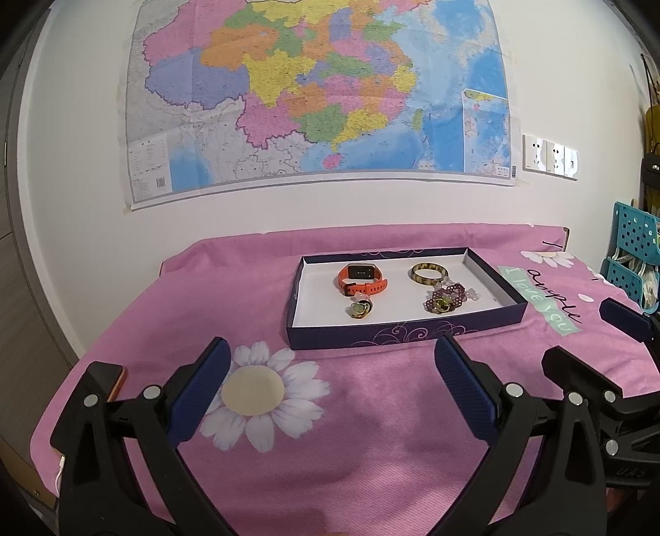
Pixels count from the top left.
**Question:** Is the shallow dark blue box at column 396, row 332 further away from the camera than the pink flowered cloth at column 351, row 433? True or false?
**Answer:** True.

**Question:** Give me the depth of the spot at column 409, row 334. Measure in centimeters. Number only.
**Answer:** 25.7

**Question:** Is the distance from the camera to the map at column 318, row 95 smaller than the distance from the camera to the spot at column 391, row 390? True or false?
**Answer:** False.

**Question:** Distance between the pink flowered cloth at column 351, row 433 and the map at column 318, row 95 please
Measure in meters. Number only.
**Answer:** 0.510

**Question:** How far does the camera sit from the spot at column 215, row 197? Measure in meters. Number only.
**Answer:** 0.482

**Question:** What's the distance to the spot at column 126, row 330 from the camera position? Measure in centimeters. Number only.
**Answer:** 28.2

